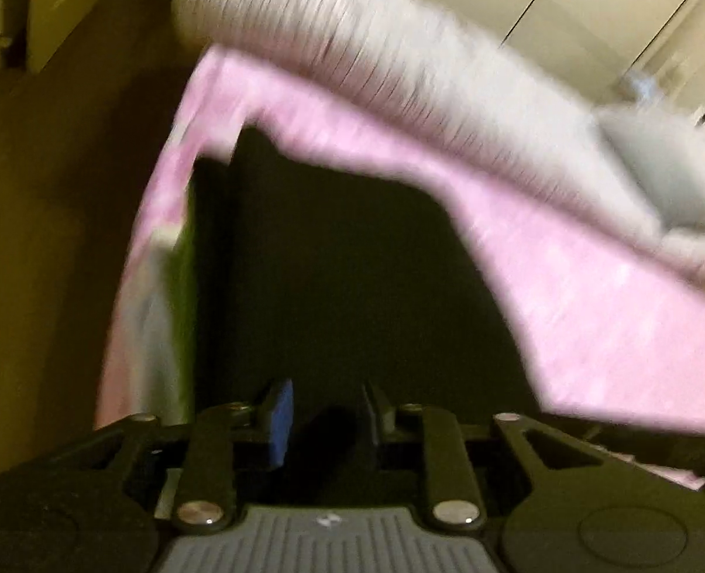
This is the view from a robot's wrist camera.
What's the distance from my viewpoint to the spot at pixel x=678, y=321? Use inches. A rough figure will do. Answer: 38 inches.
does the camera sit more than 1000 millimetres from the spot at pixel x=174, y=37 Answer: Yes.
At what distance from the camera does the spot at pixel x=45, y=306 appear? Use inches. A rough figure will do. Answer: 29 inches.
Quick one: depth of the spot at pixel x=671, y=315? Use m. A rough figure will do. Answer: 0.94 metres.
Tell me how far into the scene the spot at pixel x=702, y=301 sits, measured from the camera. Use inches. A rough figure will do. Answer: 47 inches.
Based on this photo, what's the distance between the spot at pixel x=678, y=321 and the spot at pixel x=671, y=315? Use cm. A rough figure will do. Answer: 5 centimetres.
